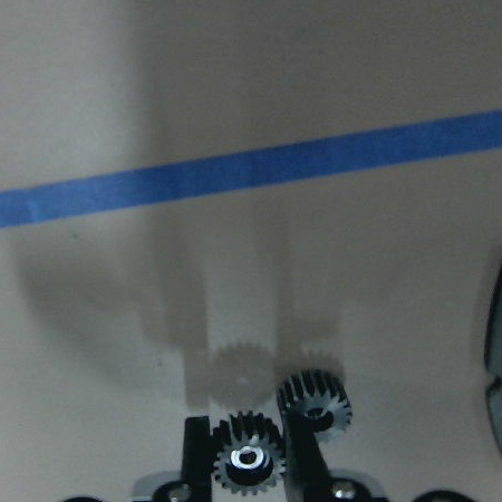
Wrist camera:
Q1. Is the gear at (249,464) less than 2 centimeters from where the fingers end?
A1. Yes.

